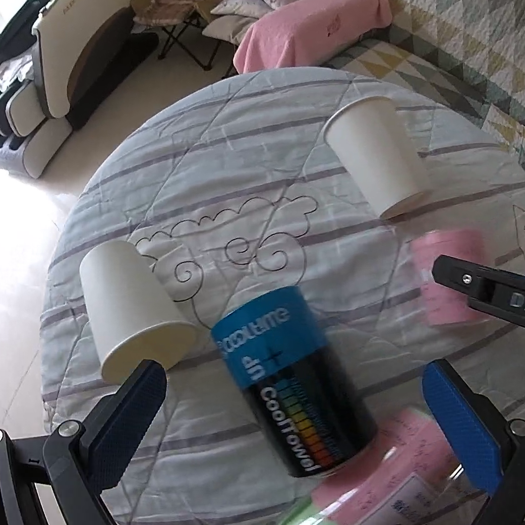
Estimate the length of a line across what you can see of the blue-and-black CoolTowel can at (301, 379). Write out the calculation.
Physical span ≈ 5.8 cm
Edges: (251, 408), (338, 358)
Span in the image = √((338 - 251)² + (408 - 358)²) = 100 px
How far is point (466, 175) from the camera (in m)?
0.273
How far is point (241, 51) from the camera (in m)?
0.696
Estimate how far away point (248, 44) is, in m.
0.665
